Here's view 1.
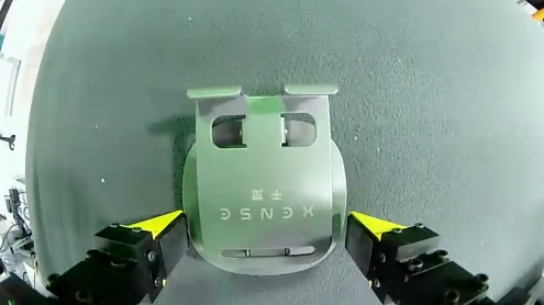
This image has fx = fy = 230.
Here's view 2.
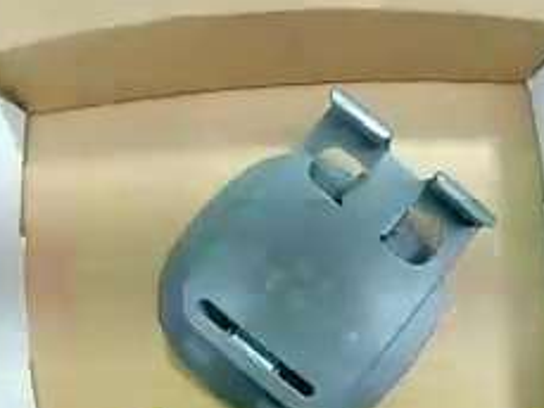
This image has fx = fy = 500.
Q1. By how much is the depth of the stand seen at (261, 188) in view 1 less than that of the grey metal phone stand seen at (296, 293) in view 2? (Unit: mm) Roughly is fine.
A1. 43 mm

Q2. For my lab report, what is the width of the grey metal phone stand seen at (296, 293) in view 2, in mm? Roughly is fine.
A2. 76 mm

